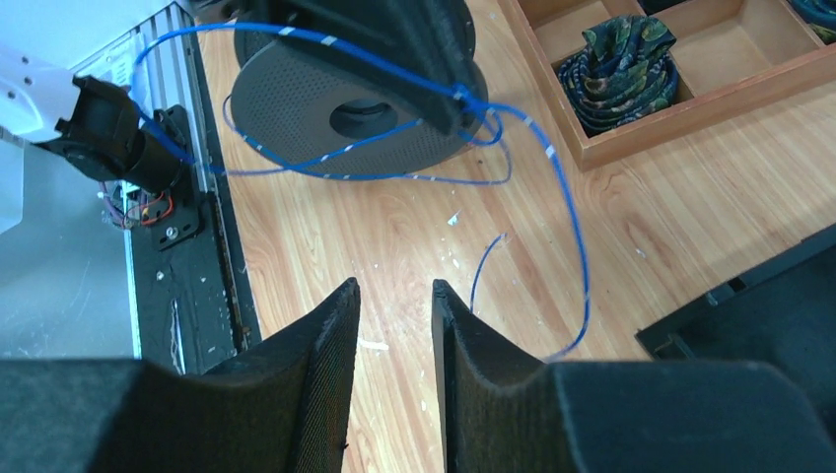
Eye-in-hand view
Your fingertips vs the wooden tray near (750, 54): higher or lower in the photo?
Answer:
lower
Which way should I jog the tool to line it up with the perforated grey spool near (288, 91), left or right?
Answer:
left
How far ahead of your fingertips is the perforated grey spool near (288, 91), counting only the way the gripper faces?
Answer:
approx. 7.2in
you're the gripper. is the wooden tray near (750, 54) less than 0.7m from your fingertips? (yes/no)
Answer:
yes
